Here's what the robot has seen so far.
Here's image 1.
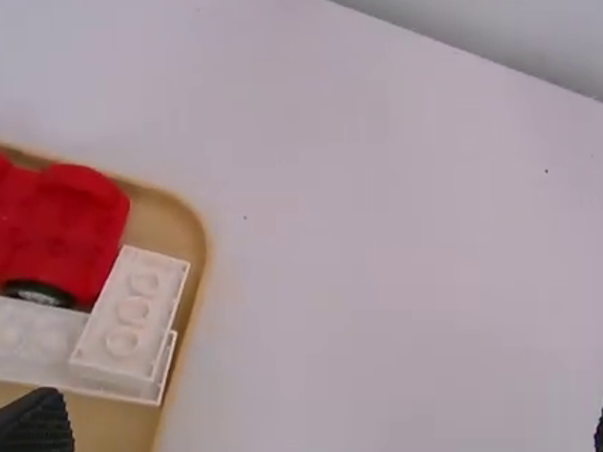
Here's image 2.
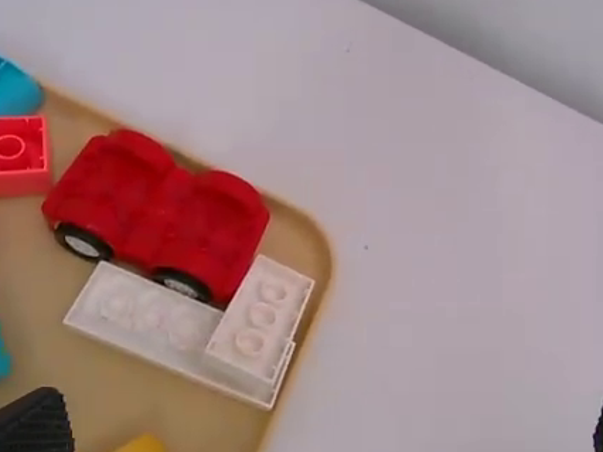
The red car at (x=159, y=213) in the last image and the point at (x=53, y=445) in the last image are 18 cm apart.
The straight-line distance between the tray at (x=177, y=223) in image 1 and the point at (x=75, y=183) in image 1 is 5 cm.
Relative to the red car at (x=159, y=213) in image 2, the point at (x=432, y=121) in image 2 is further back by 10 cm.
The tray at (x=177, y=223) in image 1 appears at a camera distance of 28 cm.
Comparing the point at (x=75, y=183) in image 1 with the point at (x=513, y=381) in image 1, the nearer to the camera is the point at (x=75, y=183) in image 1.
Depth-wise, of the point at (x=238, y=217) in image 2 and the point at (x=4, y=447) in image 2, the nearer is the point at (x=4, y=447) in image 2.
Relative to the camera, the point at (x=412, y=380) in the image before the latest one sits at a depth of 28 cm.
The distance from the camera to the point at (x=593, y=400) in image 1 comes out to 30 cm.
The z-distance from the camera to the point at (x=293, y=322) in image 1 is 28 cm.
